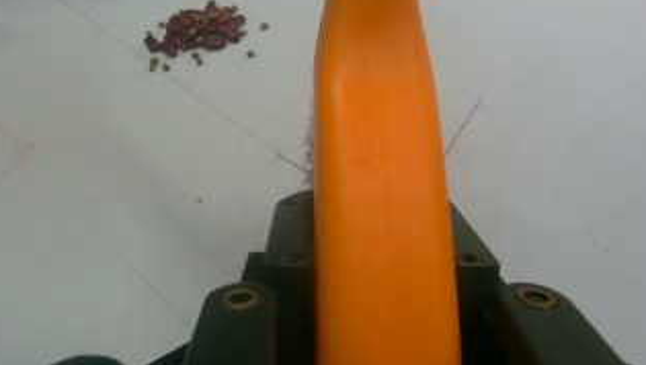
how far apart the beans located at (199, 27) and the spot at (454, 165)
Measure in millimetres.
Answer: 187mm
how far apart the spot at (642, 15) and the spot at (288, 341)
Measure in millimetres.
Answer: 329mm
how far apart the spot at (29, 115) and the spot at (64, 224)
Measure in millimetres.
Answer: 87mm
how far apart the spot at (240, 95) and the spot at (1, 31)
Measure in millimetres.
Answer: 190mm
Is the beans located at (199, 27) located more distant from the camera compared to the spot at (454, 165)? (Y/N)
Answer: Y
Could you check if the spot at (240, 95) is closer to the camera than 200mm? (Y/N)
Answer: N
